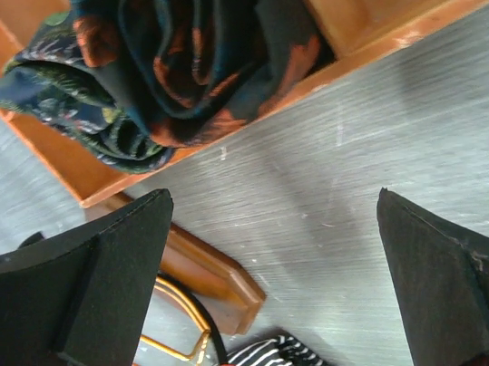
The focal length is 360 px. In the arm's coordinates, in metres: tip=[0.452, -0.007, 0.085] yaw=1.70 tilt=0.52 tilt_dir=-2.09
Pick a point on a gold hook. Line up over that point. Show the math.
Gold hook: pixel (162, 285)
Where the gripper would land: (326, 123)
Gap right in the picture ≈ -0.152 m
Gap up in the picture ≈ -0.211 m
Picture right, in the arm's axes = (cos(yaw), sin(yaw)) = (cos(1.70), sin(1.70)) = (-0.129, 0.992)
Picture up, in the arm's axes = (-sin(yaw), cos(yaw)) = (-0.992, -0.129)
Move = gap right · picture right + gap up · picture up = -0.152 · (-0.129, 0.992) + (-0.211) · (-0.992, -0.129) = (0.229, -0.124) m
Goal = tip + move = (0.452, -0.007) + (0.229, -0.124) = (0.681, -0.131) m
Distance to move = √(0.229² + (-0.124)²) = 0.260 m
Lined up before the move (within 0.02 m)? 0.260 ≥ 0.02, so no
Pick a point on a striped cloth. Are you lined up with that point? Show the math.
Striped cloth: pixel (281, 351)
Where the gripper would land: (326, 123)
Gap right in the picture ≈ -0.026 m
Gap up in the picture ≈ -0.266 m
Picture right, in the arm's axes = (cos(yaw), sin(yaw)) = (cos(1.70), sin(1.70)) = (-0.129, 0.992)
Picture up, in the arm's axes = (-sin(yaw), cos(yaw)) = (-0.992, -0.129)
Move = gap right · picture right + gap up · picture up = -0.026 · (-0.129, 0.992) + (-0.266) · (-0.992, -0.129) = (0.267, 0.009) m
Goal = tip + move = (0.452, -0.007) + (0.267, 0.009) = (0.719, 0.002) m
Distance to move = √(0.267² + 0.009²) = 0.267 m
Lined up (within 0.02 m)? 0.267 ≥ 0.02, so no
